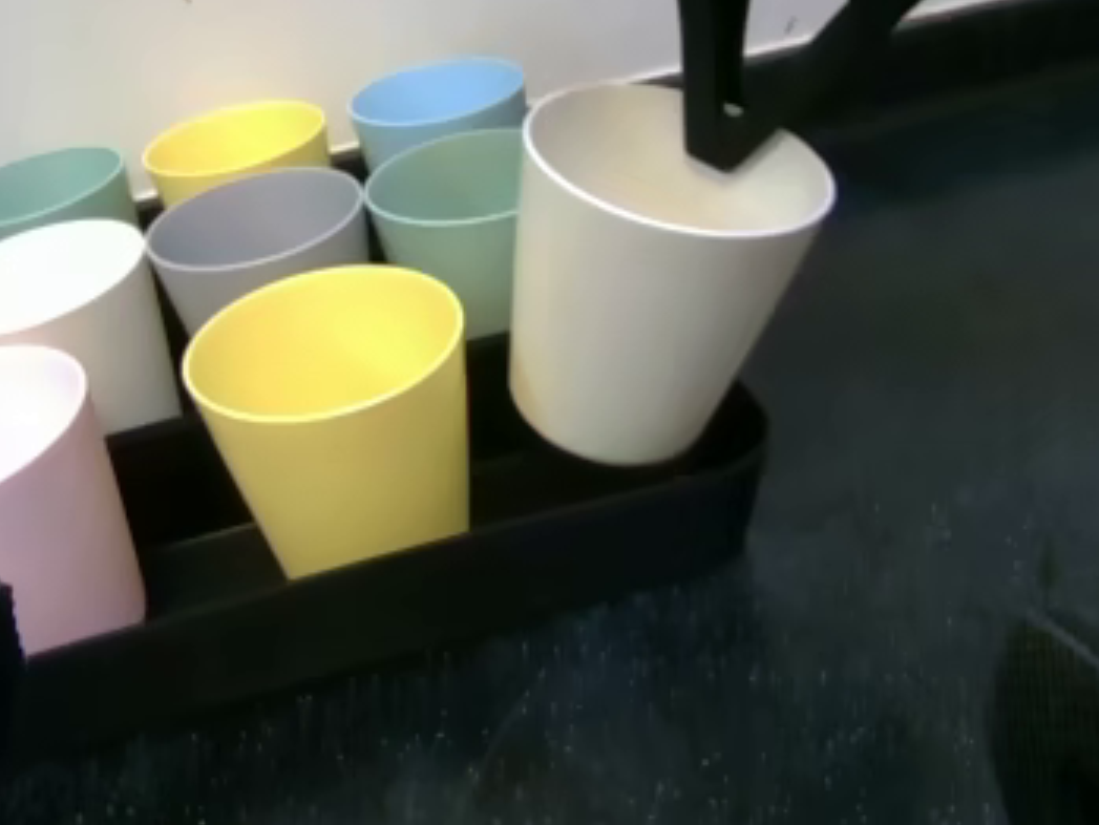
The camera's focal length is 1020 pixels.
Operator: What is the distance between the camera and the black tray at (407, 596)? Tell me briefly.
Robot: 11.0 inches from the camera.
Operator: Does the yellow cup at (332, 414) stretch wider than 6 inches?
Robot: nope
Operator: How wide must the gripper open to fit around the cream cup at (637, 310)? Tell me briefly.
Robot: Around 2.6 inches across.
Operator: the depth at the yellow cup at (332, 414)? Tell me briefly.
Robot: It's roughly 9.6 inches from the lens.
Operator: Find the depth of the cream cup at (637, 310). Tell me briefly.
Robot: Roughly 9.4 inches from the viewpoint.
